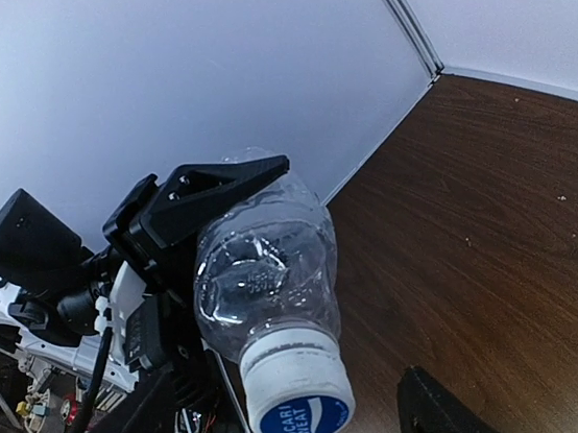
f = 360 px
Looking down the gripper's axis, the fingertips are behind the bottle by 1.4 inches.
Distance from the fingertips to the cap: 0.5 inches.
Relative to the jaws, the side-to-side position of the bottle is 0.3 inches to the left.
